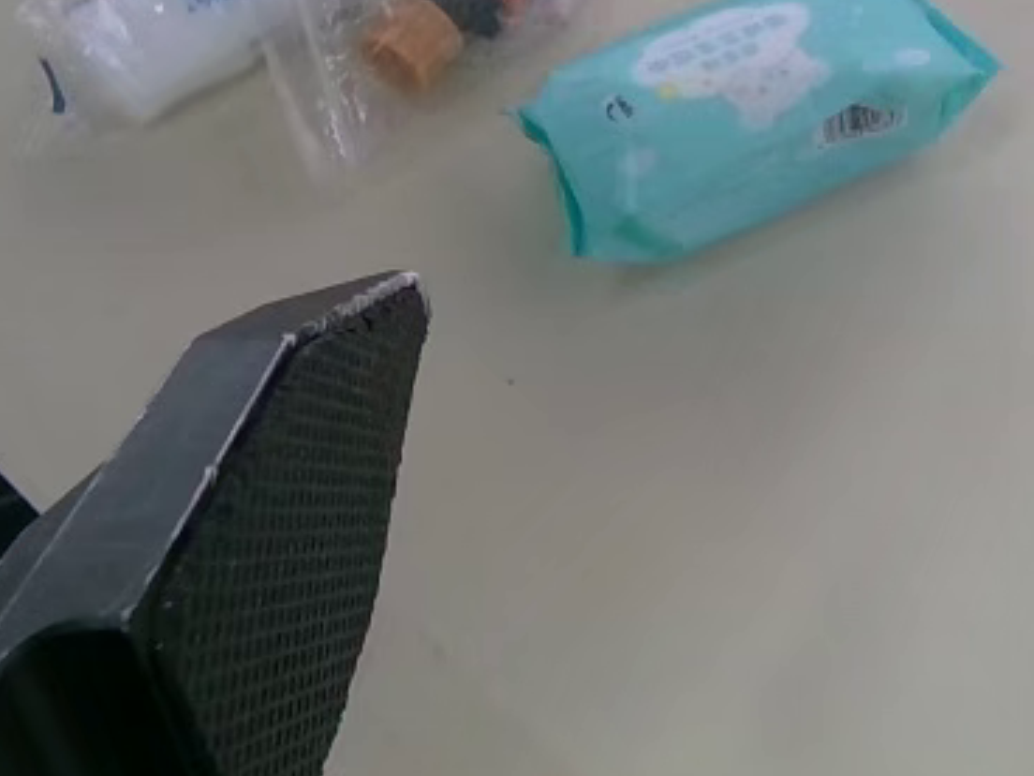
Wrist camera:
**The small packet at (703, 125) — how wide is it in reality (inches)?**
1.8 inches

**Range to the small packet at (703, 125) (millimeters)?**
216 millimeters

